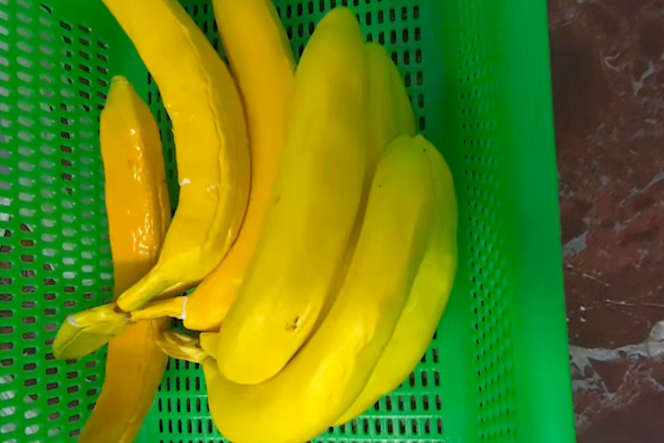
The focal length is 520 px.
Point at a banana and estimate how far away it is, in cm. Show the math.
Location: (276, 413)
Endpoints: (230, 440), (435, 198)
Size in pixels = √((435 − 230)² + (440 − 198)²) = 317 px
Physical size ≈ 12.9 cm
Depth = focal length × physical size / size in pixels = 520 × 12.9 / 317 = 21.2 cm
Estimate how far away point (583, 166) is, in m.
0.269
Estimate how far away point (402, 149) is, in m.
0.208
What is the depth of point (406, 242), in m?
0.196
